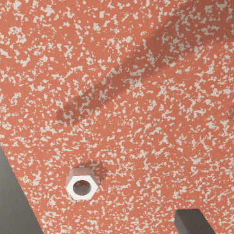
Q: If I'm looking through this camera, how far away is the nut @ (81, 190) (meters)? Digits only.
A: 0.151
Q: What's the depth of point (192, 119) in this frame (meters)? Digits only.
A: 0.150
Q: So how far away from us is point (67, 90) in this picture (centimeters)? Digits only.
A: 13.2
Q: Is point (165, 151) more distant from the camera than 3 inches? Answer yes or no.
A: yes
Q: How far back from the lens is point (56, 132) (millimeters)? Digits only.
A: 140
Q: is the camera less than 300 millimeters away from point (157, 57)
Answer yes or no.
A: yes
